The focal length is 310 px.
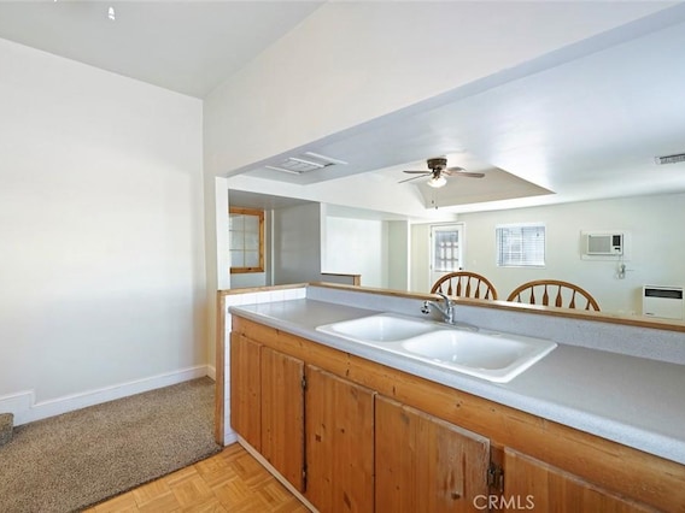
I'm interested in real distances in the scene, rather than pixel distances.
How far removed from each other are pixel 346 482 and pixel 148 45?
2887 mm

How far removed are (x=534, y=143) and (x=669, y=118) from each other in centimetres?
75

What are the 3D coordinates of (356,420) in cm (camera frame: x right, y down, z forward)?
(5, 64, 121)

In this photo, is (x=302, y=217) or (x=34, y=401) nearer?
(x=34, y=401)

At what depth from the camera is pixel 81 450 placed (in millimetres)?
1909

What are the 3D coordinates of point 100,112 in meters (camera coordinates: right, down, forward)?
(-1.98, -1.18, 2.48)

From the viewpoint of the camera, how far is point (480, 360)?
54.5 inches

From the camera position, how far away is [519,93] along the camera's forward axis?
5.81ft

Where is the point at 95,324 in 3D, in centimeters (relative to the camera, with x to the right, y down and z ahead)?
(-202, 56, 247)

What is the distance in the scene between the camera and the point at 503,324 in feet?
4.70

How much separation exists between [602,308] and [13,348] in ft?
23.8

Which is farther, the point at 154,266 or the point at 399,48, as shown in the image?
the point at 154,266

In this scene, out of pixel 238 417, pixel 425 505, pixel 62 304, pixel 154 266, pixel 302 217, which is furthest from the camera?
pixel 302 217

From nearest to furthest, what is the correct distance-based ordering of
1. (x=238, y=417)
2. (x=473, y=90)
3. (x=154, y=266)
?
(x=473, y=90)
(x=238, y=417)
(x=154, y=266)

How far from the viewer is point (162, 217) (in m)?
2.78

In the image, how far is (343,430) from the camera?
1258 mm

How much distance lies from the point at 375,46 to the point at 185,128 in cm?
224

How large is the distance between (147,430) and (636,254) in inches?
260

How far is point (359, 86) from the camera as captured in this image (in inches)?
57.0

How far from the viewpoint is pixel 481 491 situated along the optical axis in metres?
0.87

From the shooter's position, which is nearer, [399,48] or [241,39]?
[399,48]

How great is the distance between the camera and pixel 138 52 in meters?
2.21

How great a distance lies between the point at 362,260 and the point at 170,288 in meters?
4.09
